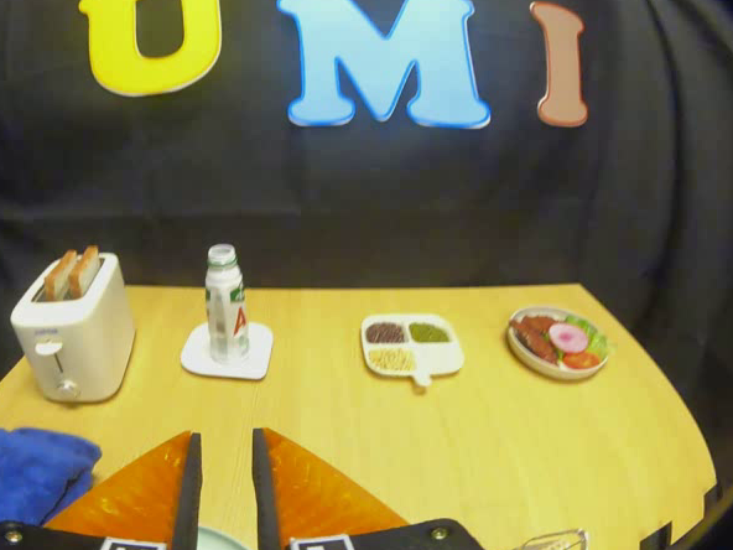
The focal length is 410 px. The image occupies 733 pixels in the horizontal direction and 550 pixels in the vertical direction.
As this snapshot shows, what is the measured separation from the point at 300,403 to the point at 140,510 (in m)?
0.46

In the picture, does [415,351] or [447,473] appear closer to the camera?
[447,473]

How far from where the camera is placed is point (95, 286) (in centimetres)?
45.6

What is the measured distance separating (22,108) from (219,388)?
0.75m

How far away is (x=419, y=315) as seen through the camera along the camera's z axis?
753 mm

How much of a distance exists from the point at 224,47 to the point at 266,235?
1.381 feet

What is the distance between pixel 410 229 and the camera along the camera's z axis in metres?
0.80

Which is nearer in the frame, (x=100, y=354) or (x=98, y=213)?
(x=100, y=354)

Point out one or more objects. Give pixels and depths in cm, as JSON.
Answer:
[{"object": "wooden table", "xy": [482, 432], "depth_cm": 48.9}]

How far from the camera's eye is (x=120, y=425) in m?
0.42

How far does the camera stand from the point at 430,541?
2.84 inches

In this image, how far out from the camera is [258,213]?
2.436 feet

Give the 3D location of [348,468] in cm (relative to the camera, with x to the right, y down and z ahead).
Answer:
(-0.4, 25.2, 42.1)

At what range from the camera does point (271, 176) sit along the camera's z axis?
0.71m

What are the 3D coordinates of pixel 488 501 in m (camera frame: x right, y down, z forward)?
(0.164, 0.282, 0.381)

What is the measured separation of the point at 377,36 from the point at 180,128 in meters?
0.41

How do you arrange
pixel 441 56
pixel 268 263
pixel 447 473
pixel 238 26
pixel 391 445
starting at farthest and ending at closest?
pixel 268 263
pixel 441 56
pixel 238 26
pixel 391 445
pixel 447 473

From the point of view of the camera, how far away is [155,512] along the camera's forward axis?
0.08m
